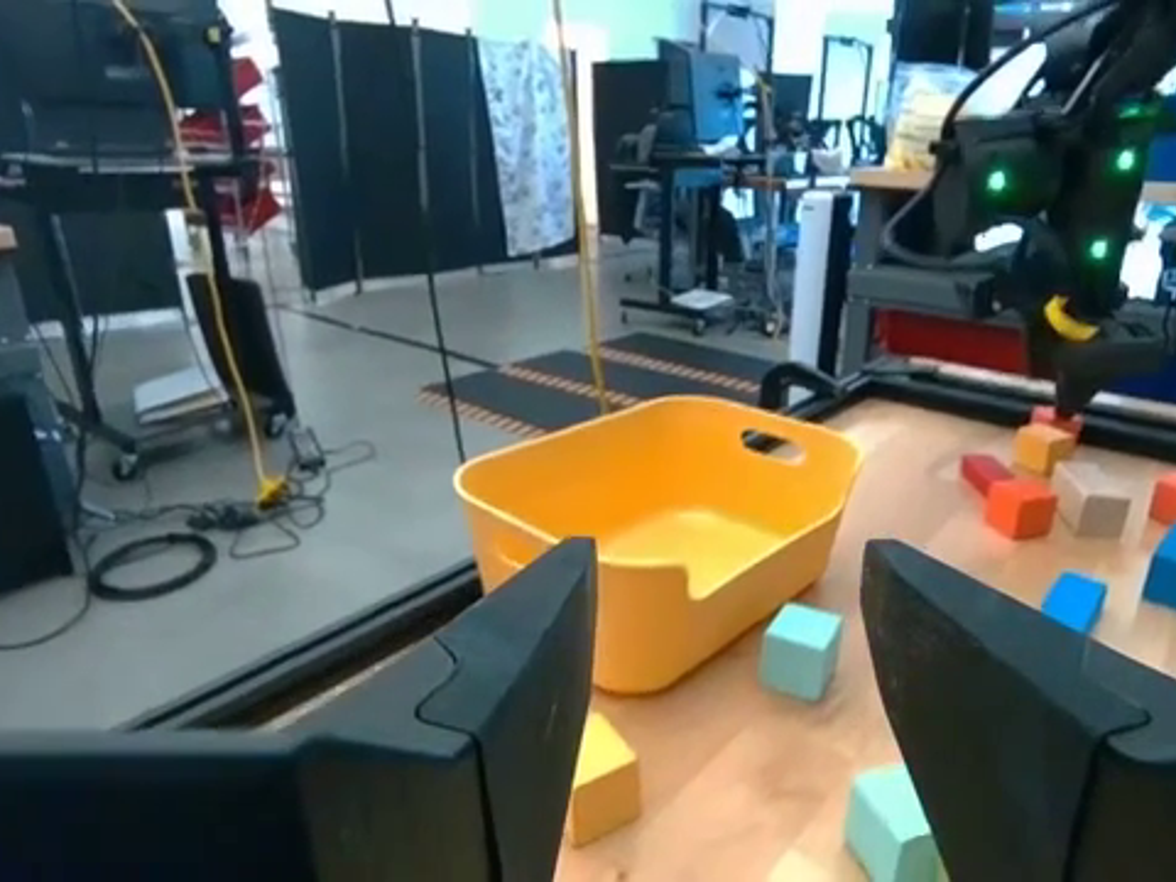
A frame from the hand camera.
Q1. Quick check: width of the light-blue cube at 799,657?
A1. About 3.3 cm

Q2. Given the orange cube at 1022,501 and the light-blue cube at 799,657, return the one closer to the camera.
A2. The light-blue cube

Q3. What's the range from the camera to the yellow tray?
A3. About 52.6 cm

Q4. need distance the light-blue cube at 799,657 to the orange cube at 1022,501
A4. About 23.6 cm

